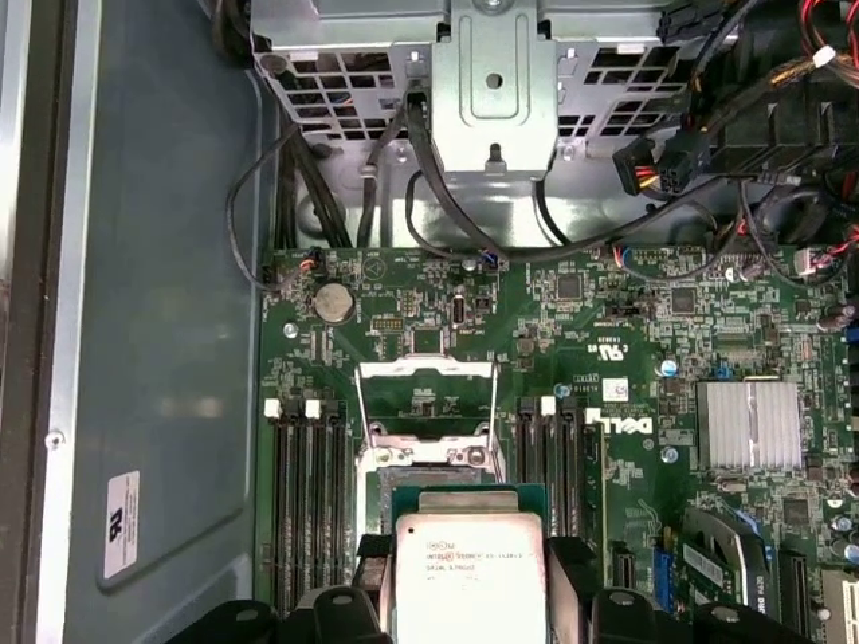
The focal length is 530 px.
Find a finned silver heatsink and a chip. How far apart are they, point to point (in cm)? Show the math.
Finned silver heatsink: pixel (746, 419), depth ≈ 25.6 cm
Chip: pixel (568, 282), depth ≈ 27.7 cm
Gap in the image plane ≈ 10.7 cm
Depth gap = 27.7 - 25.6 = 2.1 cm
Straight-line distance = √(gap in the image plane² + depth gap²) = √(10.7² + 2.1²) = 10.9 cm
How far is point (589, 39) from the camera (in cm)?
20.6
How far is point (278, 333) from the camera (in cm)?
28.2
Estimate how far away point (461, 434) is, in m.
0.272
